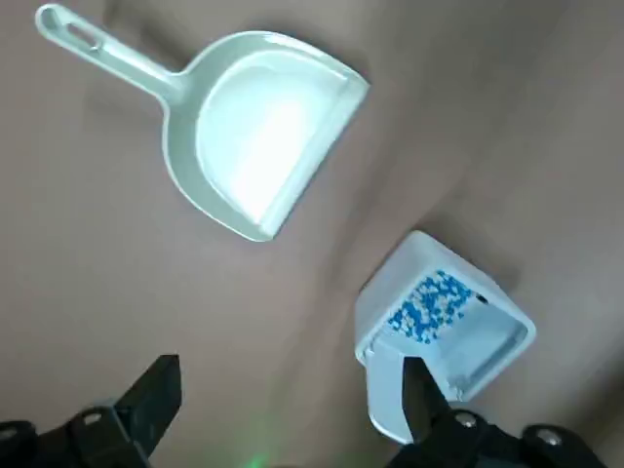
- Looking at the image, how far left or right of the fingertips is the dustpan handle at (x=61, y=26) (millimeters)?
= 235 to the left
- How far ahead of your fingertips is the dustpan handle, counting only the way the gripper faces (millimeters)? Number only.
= 228
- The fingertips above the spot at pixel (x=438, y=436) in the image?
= yes
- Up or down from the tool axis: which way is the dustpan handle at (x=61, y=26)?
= up
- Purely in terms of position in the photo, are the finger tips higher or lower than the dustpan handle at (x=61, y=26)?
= lower
